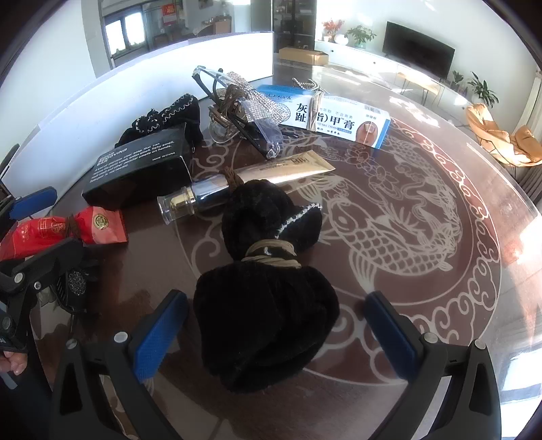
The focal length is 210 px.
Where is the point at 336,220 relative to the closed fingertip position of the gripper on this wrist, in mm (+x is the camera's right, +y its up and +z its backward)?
(42, 45, -13)

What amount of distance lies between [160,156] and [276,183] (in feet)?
0.302

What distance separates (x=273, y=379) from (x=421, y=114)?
0.458 metres

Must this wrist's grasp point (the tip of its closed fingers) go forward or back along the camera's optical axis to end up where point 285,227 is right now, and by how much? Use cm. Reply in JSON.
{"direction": "back", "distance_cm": 3.1}

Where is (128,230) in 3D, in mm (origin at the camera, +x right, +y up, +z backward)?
(-117, 2, -138)

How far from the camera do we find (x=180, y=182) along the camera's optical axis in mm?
149

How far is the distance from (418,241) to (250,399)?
156 mm

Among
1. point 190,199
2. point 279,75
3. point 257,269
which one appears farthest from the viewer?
point 279,75

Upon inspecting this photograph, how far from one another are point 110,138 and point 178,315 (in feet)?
0.836

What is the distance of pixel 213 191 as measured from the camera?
0.429ft

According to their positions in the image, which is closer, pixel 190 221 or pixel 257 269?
pixel 257 269

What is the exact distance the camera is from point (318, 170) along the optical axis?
161 mm

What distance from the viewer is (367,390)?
8.3 cm

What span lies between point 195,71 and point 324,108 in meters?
0.136

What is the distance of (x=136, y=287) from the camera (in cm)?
11.4

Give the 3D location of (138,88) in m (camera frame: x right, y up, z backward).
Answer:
(-0.176, 0.187, -0.177)

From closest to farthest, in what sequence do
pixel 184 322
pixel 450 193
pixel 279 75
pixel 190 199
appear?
pixel 184 322 → pixel 190 199 → pixel 450 193 → pixel 279 75

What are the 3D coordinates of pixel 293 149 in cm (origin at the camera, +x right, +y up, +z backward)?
(1.8, 8.0, -18.7)

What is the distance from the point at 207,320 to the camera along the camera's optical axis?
7.9cm

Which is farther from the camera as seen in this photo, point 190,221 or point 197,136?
point 197,136

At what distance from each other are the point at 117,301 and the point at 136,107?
242 mm

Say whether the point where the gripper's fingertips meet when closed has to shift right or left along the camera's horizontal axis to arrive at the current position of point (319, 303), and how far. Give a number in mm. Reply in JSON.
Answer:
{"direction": "right", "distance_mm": 19}

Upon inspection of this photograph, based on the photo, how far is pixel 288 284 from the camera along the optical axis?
0.086m

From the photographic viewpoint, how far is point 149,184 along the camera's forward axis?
0.456 feet

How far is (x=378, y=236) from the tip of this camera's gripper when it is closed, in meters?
0.080

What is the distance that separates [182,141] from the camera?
0.460ft

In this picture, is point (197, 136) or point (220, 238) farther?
point (197, 136)
